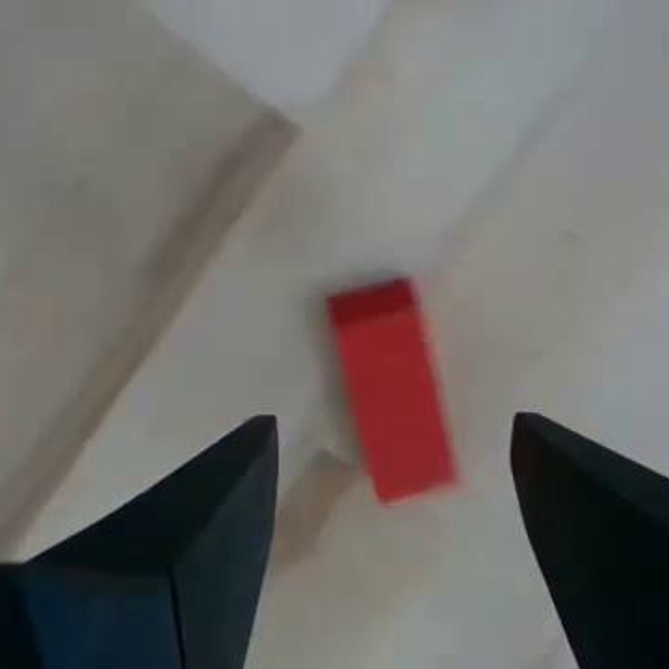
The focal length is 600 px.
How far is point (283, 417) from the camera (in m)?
0.138
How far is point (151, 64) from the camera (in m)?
0.124
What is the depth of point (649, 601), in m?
0.067
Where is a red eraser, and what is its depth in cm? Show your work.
Location: (393, 389)
Opposite edges: (368, 284), (415, 496)
Span in pixels = √((415 − 368)² + (496 − 284)²) = 217 px
True span ≈ 5.1 cm
Depth = focal length × true span ÷ span in pixels = 600 × 5.1 ÷ 217 = 14.1 cm
